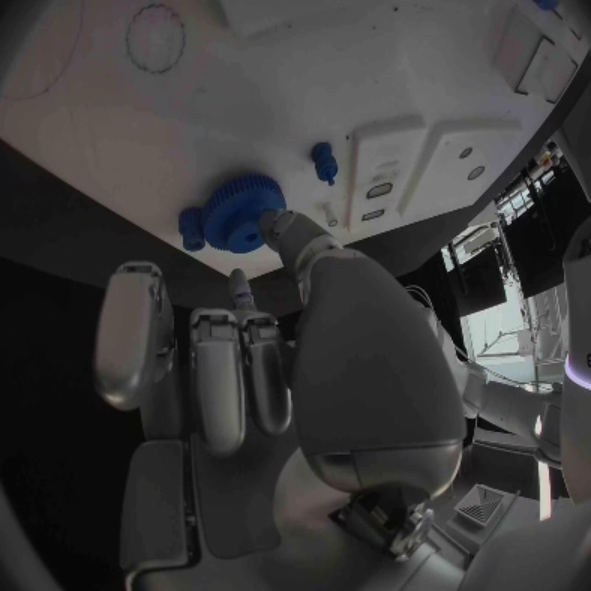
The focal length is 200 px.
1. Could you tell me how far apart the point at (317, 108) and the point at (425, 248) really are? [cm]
43.7 cm
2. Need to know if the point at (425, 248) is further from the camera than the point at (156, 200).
Yes
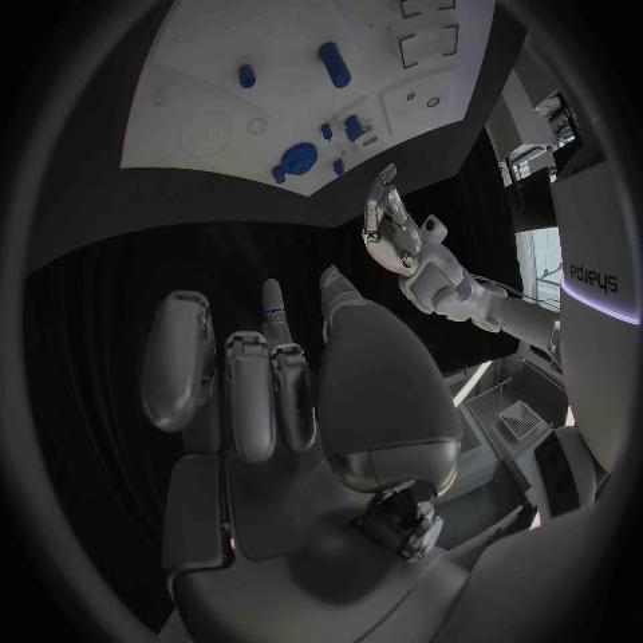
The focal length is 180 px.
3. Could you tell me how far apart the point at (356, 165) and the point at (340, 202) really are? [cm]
20.4 cm
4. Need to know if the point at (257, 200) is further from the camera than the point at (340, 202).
No
